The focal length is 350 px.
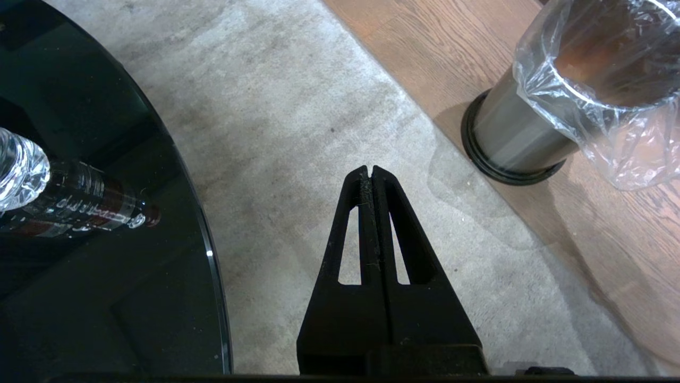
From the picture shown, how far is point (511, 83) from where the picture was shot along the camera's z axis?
1.934ft

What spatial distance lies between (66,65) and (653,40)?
75.6cm

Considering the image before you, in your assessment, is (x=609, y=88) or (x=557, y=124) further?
(x=609, y=88)

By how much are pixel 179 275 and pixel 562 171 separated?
31.37 inches

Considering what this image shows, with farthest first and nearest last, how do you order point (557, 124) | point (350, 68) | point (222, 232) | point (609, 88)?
point (350, 68) > point (222, 232) > point (609, 88) > point (557, 124)

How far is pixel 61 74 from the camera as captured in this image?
0.322m

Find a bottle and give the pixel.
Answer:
(69, 205)

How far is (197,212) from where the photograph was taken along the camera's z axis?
0.280 meters

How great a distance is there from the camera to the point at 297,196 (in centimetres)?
75.8

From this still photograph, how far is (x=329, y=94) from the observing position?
0.817m

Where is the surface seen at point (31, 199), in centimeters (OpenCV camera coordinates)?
(-26.2, 0.0, 28.9)

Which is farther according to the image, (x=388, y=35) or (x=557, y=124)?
(x=388, y=35)

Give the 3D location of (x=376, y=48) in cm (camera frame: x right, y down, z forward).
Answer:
(9.0, -37.3, 84.7)

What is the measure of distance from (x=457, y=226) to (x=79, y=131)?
2.152 feet

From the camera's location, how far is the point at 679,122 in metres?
0.462

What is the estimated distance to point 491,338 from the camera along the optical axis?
67.7 cm

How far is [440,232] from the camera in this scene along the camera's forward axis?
2.399 ft

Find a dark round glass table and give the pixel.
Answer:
[106, 293]

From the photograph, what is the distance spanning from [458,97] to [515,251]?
1.220 feet
